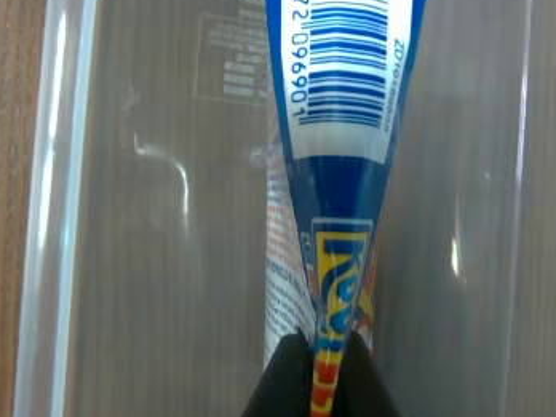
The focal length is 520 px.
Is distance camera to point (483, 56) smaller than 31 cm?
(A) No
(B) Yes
B
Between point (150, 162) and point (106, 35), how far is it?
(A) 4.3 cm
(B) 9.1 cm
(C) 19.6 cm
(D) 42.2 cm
A
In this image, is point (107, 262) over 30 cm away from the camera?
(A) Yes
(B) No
B
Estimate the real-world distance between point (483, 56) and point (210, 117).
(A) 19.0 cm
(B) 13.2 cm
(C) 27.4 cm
B
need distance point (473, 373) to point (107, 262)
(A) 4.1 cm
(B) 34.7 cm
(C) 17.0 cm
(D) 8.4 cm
C
